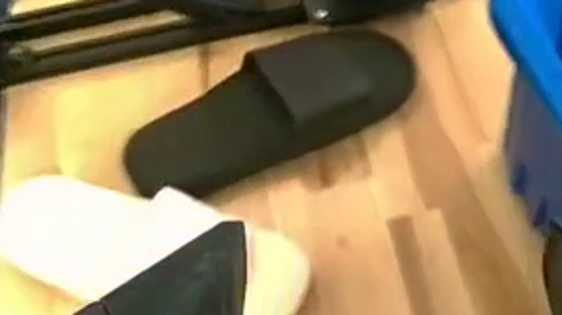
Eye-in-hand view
Please tell me the depth of the point at (220, 84) as seen from the camera. In inches, please. Roughly is fine. Reply in plain English.
Depth: 22 inches.
How far is it from the point at (533, 43) over to the table at pixel (360, 253) (inches)? Roughly is fine. Reply in plain English.
That's roughly 9 inches.
Find the distance between the point at (421, 61) and the point at (8, 150). In inches, please. Roughly is fine. Reply in plain English.
My estimate is 15 inches.
What's the z-distance of the table at pixel (360, 253) from the camera (inches)? Roughly is fine. Reply in plain English.
About 19 inches from the camera.
